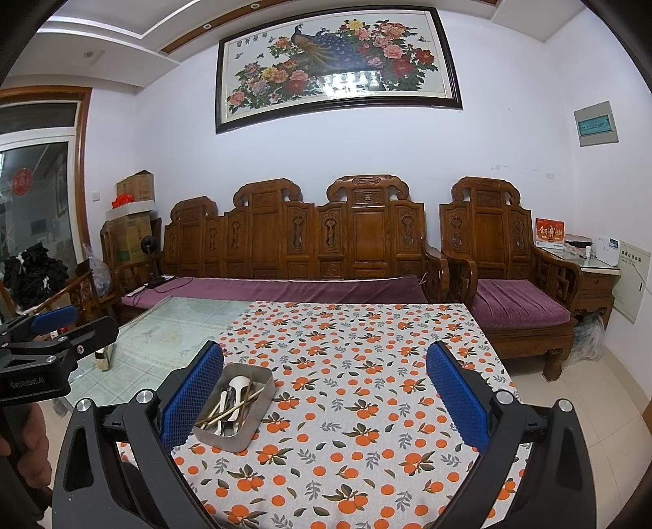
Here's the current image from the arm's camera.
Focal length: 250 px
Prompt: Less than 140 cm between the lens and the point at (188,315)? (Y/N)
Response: Y

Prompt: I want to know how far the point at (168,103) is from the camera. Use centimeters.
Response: Looks like 162.8 cm.

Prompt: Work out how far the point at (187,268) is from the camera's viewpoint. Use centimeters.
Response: It's about 188.4 cm away.

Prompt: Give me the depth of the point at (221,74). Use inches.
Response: That's 57.3 in.

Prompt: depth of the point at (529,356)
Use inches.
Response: Around 33.8 in.

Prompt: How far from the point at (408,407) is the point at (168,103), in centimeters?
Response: Roughly 279.6 cm in a straight line.

